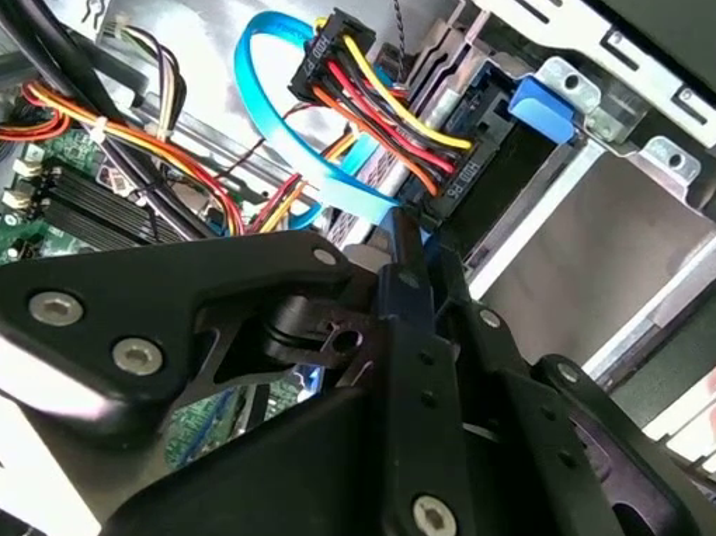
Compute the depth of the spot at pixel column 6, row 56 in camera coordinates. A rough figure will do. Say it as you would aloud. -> two hundred forty millimetres
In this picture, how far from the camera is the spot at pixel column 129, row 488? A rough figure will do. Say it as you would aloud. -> sixty-six millimetres
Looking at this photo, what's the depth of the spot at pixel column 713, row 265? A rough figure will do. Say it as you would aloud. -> one hundred forty-four millimetres
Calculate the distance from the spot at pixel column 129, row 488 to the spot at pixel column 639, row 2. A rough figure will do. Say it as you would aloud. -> one hundred twenty-seven millimetres
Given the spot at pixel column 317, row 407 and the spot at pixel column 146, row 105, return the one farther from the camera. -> the spot at pixel column 146, row 105
